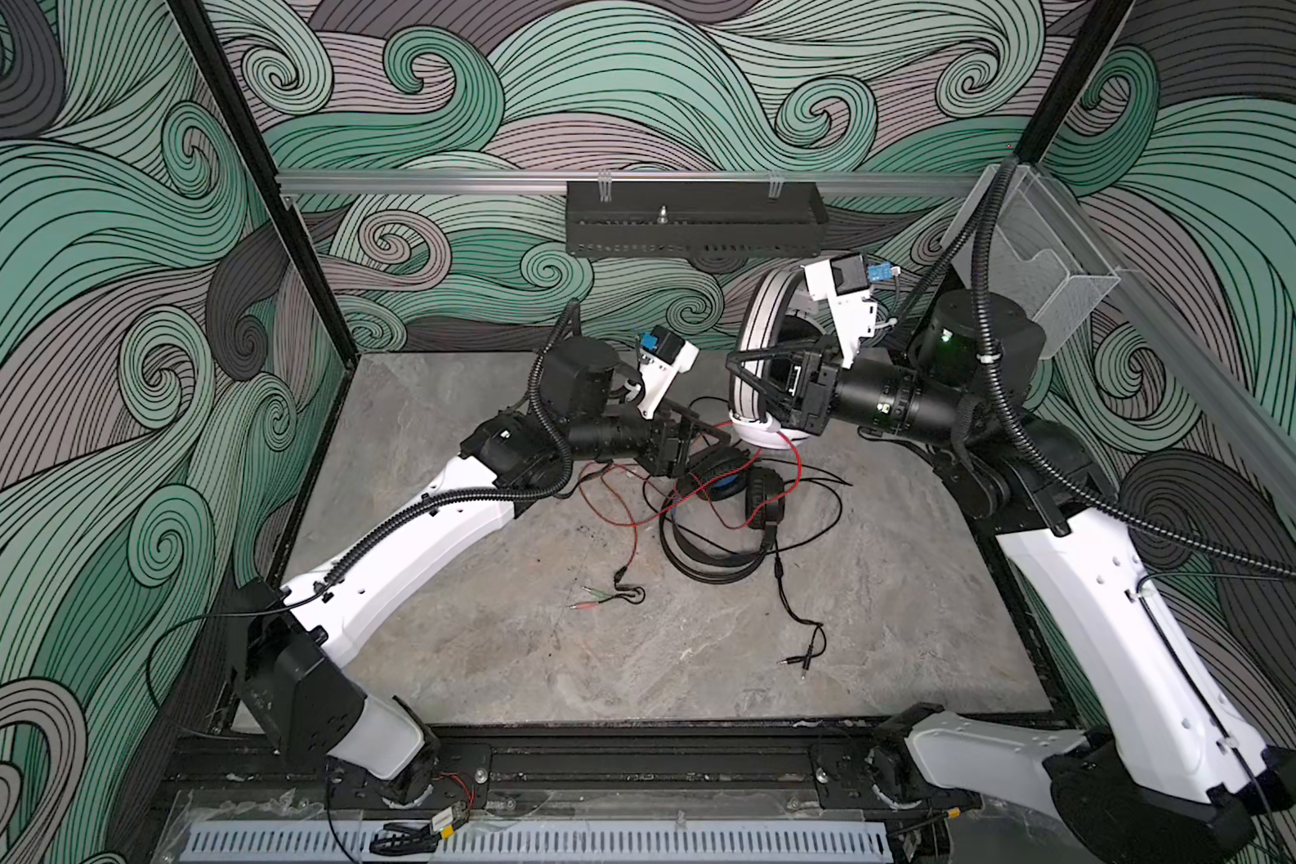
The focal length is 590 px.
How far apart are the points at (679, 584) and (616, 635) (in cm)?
12.8
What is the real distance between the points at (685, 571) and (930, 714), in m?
0.367
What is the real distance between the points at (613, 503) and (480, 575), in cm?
24.7
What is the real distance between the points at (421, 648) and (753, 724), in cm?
48.0
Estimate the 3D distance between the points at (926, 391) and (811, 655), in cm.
51.9
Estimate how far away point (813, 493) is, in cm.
103.8
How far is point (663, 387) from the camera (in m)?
0.615
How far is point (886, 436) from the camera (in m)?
1.119
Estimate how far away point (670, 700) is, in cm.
81.3
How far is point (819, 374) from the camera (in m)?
0.477
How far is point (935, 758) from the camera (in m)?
0.610
